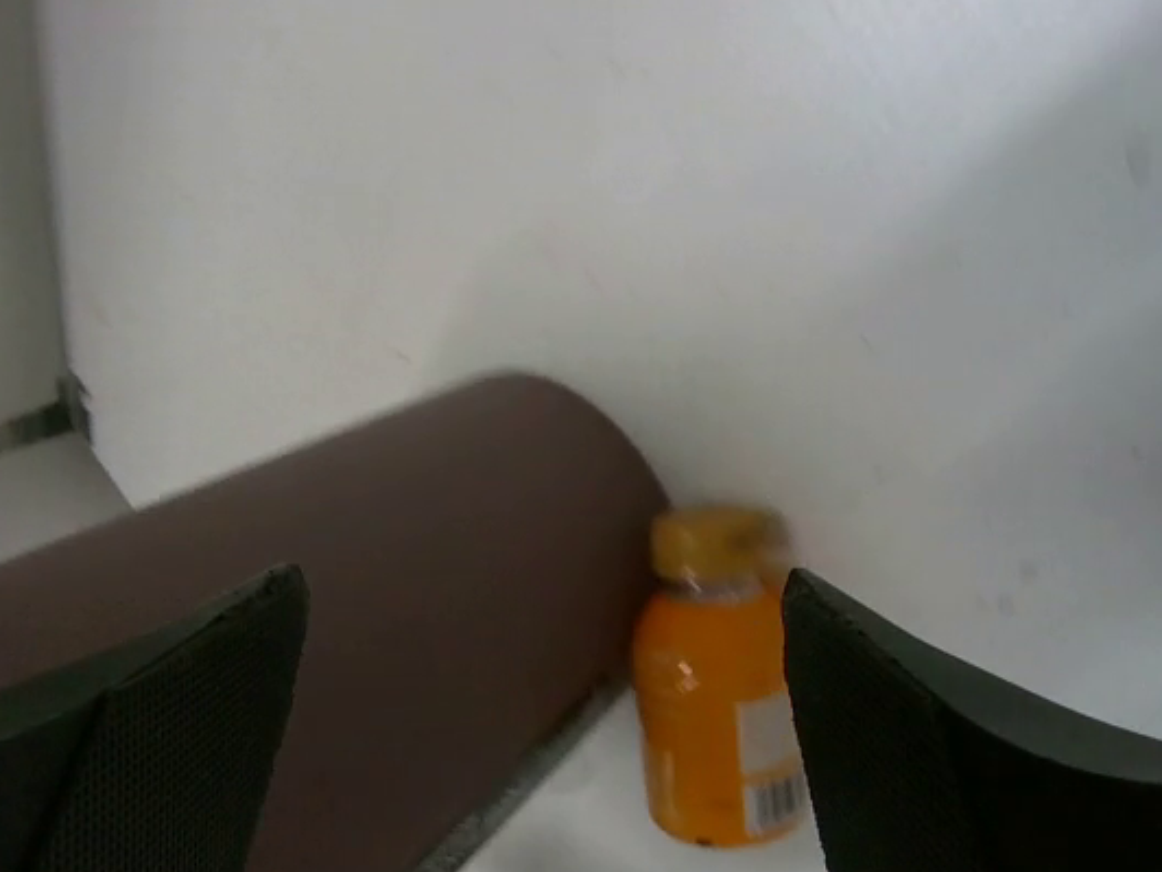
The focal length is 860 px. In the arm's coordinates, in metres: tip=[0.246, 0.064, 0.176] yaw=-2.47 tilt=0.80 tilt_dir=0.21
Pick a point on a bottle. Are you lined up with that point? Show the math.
Bottle: pixel (726, 785)
Where the gripper would land if lowered vertically: (937, 337)
Error right in the picture: about -0.015 m
Error up in the picture: about -0.153 m
Picture right, in the arm's axes = (cos(yaw), sin(yaw)) = (cos(-2.47), sin(-2.47)) = (-0.783, -0.622)
Picture up, in the arm's axes = (-sin(yaw), cos(yaw)) = (0.622, -0.783)
Move = error right * picture right + error up * picture up = -0.015 * (-0.783, -0.622) + (-0.153) * (0.622, -0.783) = (-0.083, 0.129) m
Target = tip + move = (0.246, 0.064) + (-0.083, 0.129) = (0.163, 0.193) m
Distance to move = sqrt((-0.083)^2 + 0.129^2) = 0.153 m
Lined up (within 0.02 m)? 0.153 >= 0.02, so no
